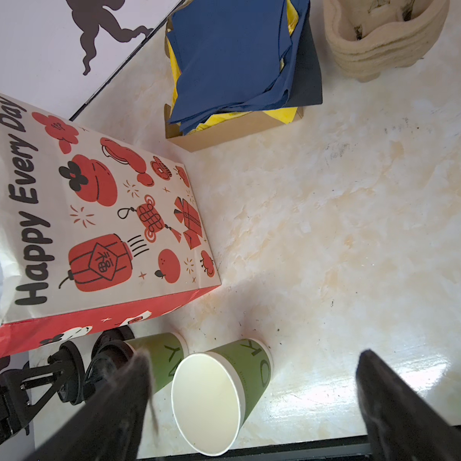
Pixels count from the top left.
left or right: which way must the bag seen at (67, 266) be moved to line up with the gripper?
Right.

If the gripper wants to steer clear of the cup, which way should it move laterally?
Right.

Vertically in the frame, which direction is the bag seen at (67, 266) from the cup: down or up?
Up.

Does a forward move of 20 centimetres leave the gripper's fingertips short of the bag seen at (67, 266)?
Nope.

